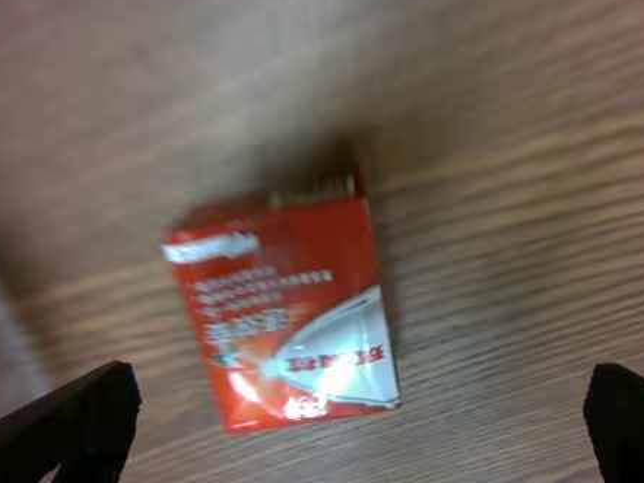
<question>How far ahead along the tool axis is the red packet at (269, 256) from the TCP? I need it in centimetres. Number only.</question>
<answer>7.2</answer>
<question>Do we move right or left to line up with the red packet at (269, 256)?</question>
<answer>left</answer>
